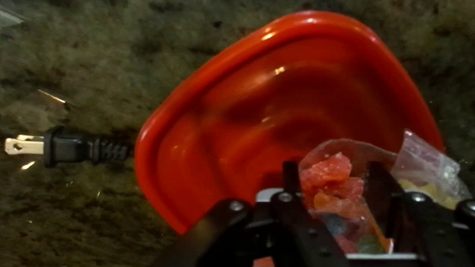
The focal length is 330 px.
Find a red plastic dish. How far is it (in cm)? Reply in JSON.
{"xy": [234, 100], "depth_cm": 16.4}
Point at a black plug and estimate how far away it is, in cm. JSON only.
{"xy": [69, 147], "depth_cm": 16.4}
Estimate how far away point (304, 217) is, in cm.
11.0
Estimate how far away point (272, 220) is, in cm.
11.9
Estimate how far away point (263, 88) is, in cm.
16.2
